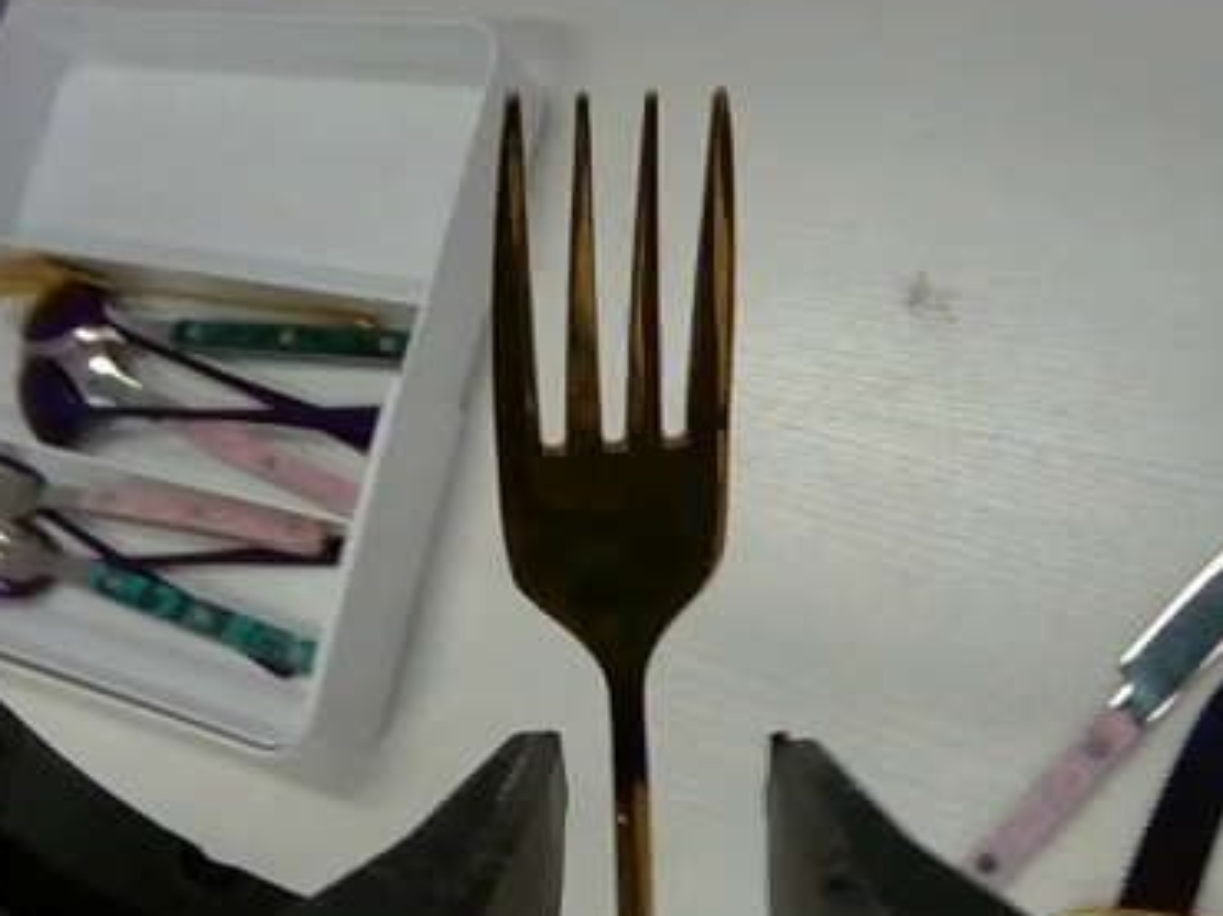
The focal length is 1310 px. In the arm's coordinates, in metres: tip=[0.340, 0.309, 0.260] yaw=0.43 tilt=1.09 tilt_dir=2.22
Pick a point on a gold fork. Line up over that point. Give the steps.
Gold fork: pixel (616, 507)
Going straight down, the gripper lands at: (659, 765)
Error right in the picture ≈ 0.002 m
Error up in the picture ≈ 0.026 m
Picture right, in the arm's axes = (cos(yaw), sin(yaw)) = (cos(0.43), sin(0.43)) = (0.909, 0.417)
Picture up, in the arm's axes = (-sin(yaw), cos(yaw)) = (-0.417, 0.909)
Move = error right × picture right + error up × picture up = 0.002 × (0.909, 0.417) + 0.026 × (-0.417, 0.909) = (-0.009, 0.024) m
Target = tip + move = (0.340, 0.309) + (-0.009, 0.024) = (0.331, 0.333) m
Length of the move = √((-0.009)² + 0.024²) = 0.026 m
Lined up before the move (within 0.02 m)? 0.026 ≥ 0.02, so no
